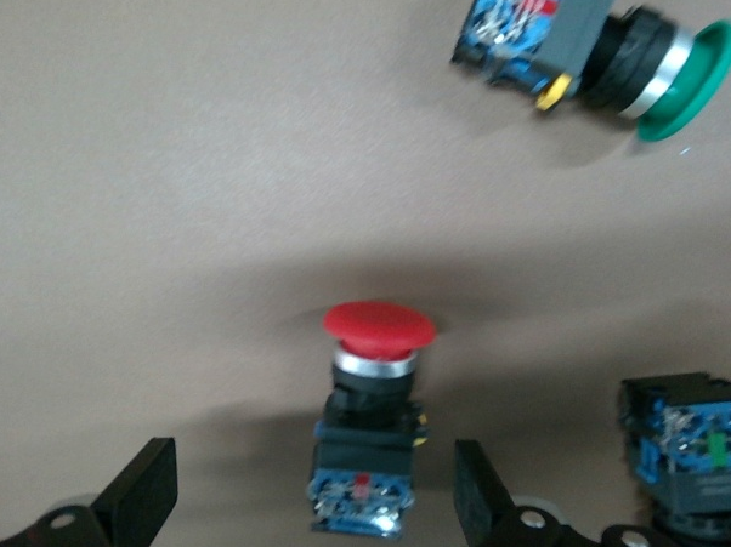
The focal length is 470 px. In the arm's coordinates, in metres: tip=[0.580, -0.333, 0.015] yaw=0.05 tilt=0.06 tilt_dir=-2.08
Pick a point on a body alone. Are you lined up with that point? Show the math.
Body alone: at (683, 442)
Going straight down, the gripper lands at: (316, 449)
Error right in the picture: about 0.123 m
Error up in the picture: about 0.004 m
Picture right, in the arm's axes = (cos(yaw), sin(yaw)) = (cos(0.05), sin(0.05)) = (0.999, 0.050)
Picture up, in the arm's axes = (-sin(yaw), cos(yaw)) = (-0.050, 0.999)
Move = error right * picture right + error up * picture up = 0.123 * (0.999, 0.050) + 0.004 * (-0.050, 0.999) = (0.123, 0.010) m
Goal = tip + move = (0.580, -0.333) + (0.123, 0.010) = (0.703, -0.323) m
Distance to move = sqrt(0.123^2 + 0.010^2) = 0.123 m
Lined up (within 0.02 m)? 0.123 >= 0.02, so no
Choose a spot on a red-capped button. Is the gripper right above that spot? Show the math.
Red-capped button: at (373, 400)
Going straight down, the gripper lands at: (316, 449)
Error right in the picture: about 0.020 m
Error up in the picture: about 0.019 m
Picture right, in the arm's axes = (cos(yaw), sin(yaw)) = (cos(0.05), sin(0.05)) = (0.999, 0.050)
Picture up, in the arm's axes = (-sin(yaw), cos(yaw)) = (-0.050, 0.999)
Move = error right * picture right + error up * picture up = 0.020 * (0.999, 0.050) + 0.019 * (-0.050, 0.999) = (0.019, 0.020) m
Goal = tip + move = (0.580, -0.333) + (0.019, 0.020) = (0.599, -0.313) m
Distance to move = sqrt(0.019^2 + 0.020^2) = 0.028 m
Lined up (within 0.02 m)? 0.028 >= 0.02, so no
